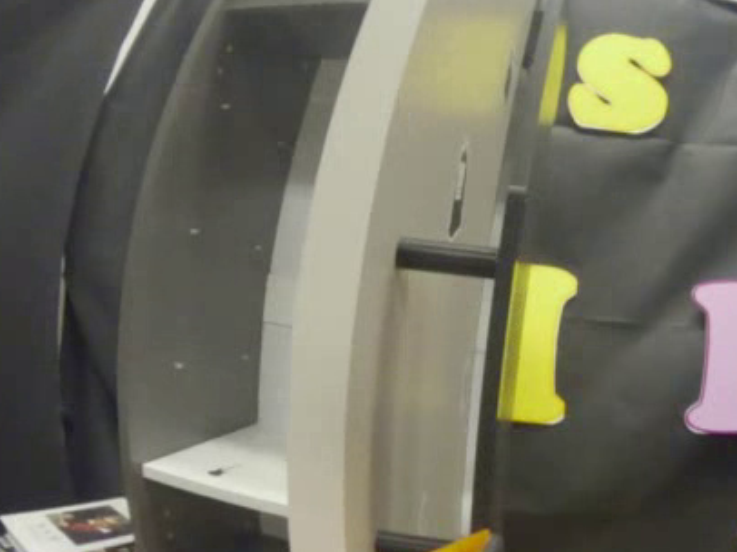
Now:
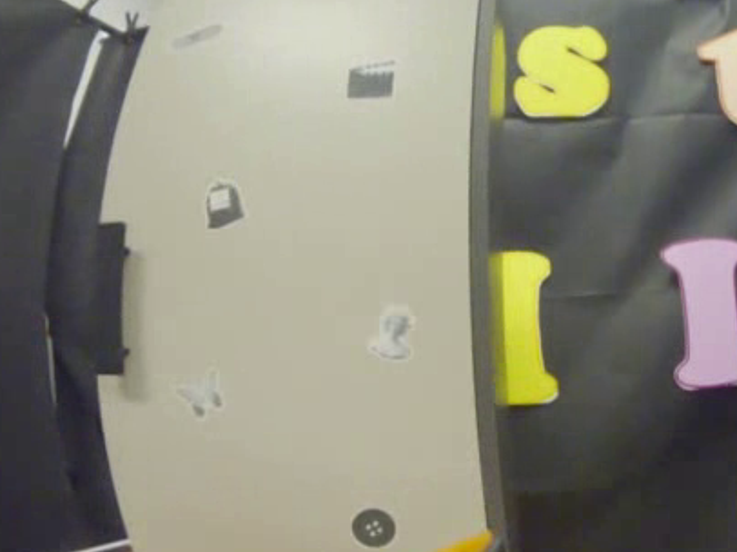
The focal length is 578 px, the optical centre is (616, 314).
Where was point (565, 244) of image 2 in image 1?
[596, 265]
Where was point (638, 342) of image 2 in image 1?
[653, 376]
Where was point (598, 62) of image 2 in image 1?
[659, 78]
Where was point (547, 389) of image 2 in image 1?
[553, 410]
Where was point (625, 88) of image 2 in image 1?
[683, 109]
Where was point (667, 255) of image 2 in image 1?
[698, 292]
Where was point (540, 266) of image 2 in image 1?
[566, 284]
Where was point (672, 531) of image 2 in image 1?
out of view
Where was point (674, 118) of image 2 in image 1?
[729, 149]
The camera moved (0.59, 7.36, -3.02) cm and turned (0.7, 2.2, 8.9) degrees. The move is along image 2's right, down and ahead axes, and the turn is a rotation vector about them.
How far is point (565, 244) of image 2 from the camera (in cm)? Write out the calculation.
Same point in image 1: (596, 265)
Lens distortion: too large to triangulate
Depth ~ 109.3 cm
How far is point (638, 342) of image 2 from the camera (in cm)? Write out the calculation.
Same point in image 1: (653, 376)
Lens distortion: too large to triangulate
Depth ~ 107.8 cm
